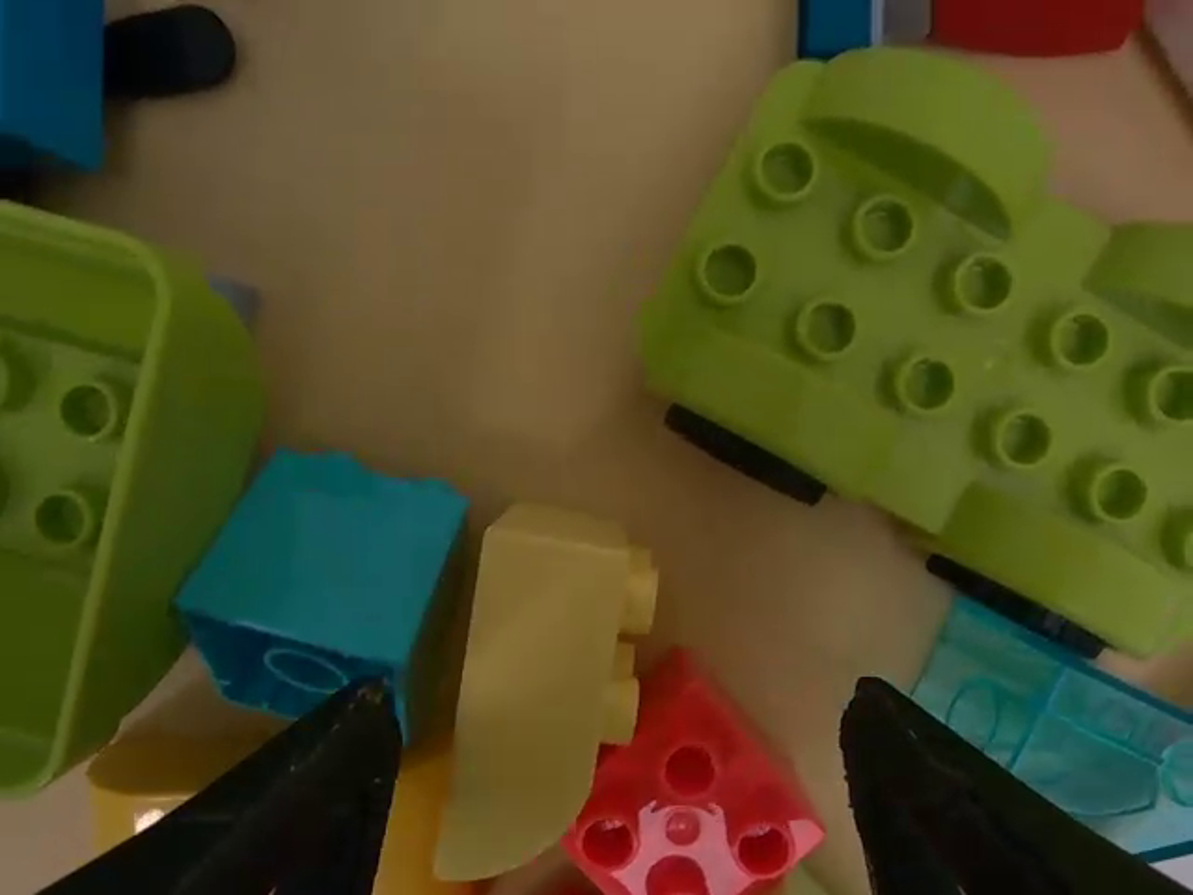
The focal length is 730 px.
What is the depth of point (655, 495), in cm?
12.9
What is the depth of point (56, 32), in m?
0.11
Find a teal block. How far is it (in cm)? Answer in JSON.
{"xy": [325, 569], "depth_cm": 10.8}
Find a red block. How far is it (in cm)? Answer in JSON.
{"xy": [692, 793], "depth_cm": 10.7}
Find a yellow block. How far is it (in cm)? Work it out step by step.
Location: (532, 688)
Opposite edges: (460, 688), (637, 716)
Span in pixels = √((637 − 460)² + (716 − 688)²) = 179 px
Physical span ≈ 2.5 cm
Depth = focal length × physical span ÷ span in pixels = 730 × 2.5 ÷ 179 = 10.2 cm
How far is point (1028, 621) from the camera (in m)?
0.11
